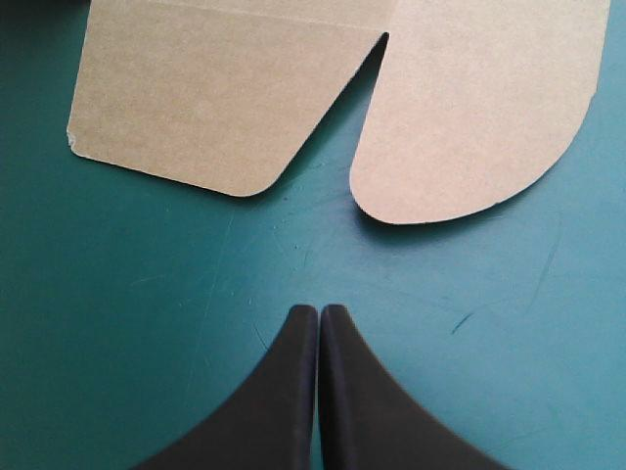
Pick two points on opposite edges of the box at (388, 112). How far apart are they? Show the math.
Actual size ≈ 24.9 cm
Edges: (71, 112), (585, 112)
Apparent size = 585 − 71 = 514 px
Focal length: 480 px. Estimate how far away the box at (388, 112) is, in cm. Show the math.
Depth = focal length × actual size / apparent size = 480 × 24.9 / 514 = 23.3 cm
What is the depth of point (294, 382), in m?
0.08
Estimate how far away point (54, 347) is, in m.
0.22
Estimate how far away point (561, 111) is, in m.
0.21
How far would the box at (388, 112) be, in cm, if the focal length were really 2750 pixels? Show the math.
Depth = focal length × actual size / apparent size = 2750 × 24.9 / 514 = 133.2 cm
